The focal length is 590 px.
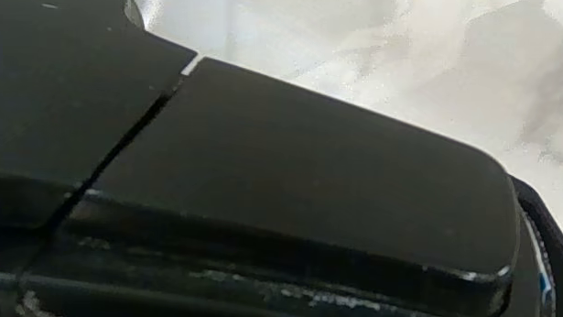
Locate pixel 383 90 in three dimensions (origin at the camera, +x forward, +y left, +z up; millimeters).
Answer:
(408, -70, 46)

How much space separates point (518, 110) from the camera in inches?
13.59

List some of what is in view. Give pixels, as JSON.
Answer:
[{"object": "kettle", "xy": [255, 187]}]

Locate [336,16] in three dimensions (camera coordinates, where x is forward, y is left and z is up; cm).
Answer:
(41.9, -3.9, 9.7)

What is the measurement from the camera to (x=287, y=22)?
1.495 feet

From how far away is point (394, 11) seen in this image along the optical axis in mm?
385

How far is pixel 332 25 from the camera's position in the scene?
1.391 feet

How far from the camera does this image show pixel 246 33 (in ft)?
1.620

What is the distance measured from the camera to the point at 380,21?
0.393m

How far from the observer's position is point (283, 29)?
46.1cm

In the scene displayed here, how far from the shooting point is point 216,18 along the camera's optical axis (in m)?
0.517
